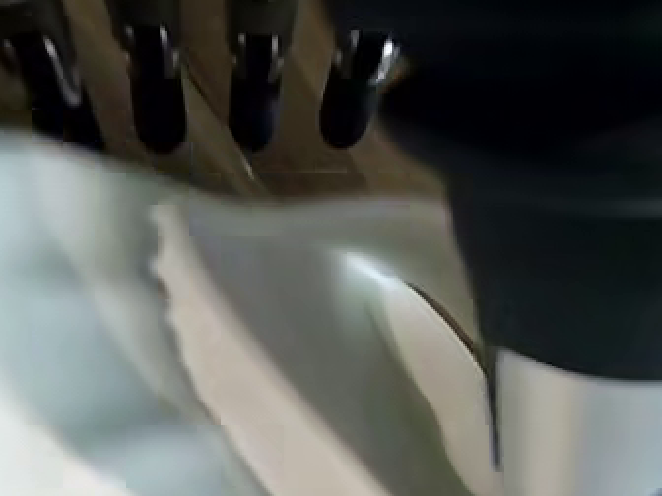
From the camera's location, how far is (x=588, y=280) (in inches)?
2.74

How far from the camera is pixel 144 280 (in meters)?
0.159

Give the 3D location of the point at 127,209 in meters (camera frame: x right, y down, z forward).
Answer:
(-0.055, -0.011, 0.164)

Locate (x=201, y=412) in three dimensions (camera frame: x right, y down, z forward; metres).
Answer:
(-0.033, 0.042, 0.149)

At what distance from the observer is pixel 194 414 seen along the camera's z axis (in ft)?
0.487

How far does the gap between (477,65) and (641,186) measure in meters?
0.018

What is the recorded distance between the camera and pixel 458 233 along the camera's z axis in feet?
0.255

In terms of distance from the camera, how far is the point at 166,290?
0.523 feet

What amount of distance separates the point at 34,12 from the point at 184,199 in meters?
0.058

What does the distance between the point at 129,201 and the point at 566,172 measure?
12.7 centimetres

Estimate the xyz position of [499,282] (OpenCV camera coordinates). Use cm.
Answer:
(1.9, 0.4, 7.6)

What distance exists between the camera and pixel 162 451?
14.7cm

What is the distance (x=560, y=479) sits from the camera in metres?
0.087

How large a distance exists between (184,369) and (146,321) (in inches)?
0.62

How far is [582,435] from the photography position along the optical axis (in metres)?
0.081

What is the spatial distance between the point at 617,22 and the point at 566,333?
32mm

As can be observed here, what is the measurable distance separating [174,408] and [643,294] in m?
0.113

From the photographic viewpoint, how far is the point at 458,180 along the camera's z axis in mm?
70
